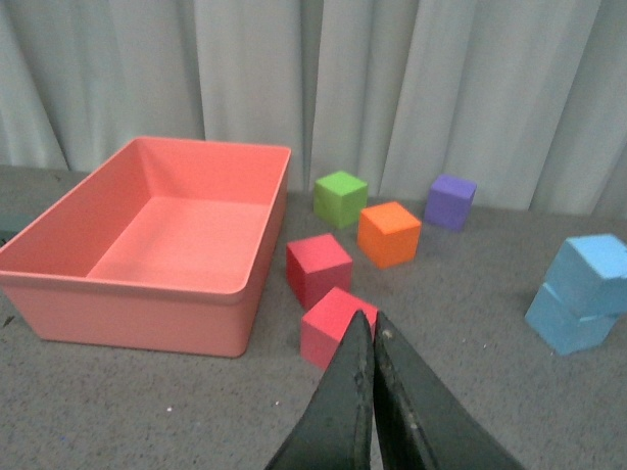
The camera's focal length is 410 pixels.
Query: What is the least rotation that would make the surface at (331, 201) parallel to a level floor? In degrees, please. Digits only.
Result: 90
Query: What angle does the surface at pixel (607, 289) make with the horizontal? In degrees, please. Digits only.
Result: 88
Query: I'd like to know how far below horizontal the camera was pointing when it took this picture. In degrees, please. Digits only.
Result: 34
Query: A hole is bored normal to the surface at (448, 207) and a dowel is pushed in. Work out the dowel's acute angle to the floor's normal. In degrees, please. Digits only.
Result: 88
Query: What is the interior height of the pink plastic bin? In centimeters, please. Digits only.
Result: 10.0
